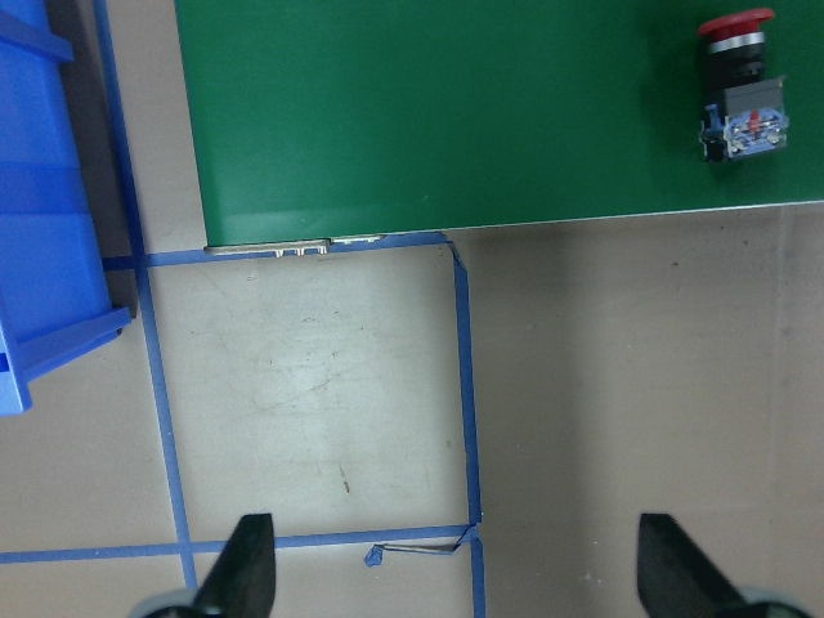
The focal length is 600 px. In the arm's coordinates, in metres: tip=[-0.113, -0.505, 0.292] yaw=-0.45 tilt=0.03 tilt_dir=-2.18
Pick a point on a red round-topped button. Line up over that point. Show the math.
Red round-topped button: at (744, 22)
Going straight down, the gripper lands at: (436, 332)
Error right in the image ≈ 0.171 m
Error up in the image ≈ 0.187 m
Image right, in the arm's axes = (cos(yaw), sin(yaw)) = (cos(-0.45), sin(-0.45)) = (0.900, -0.435)
Image up, in the arm's axes = (-sin(yaw), cos(yaw)) = (0.435, 0.900)
Move = error right * image right + error up * image up = 0.171 * (0.900, -0.435) + 0.187 * (0.435, 0.900) = (0.235, 0.094) m
Goal = tip + move = (-0.113, -0.505) + (0.235, 0.094) = (0.122, -0.411) m
Distance to move = sqrt(0.235^2 + 0.094^2) = 0.253 m
Lined up to begin with (within 0.02 m)? 0.253 >= 0.02, so no
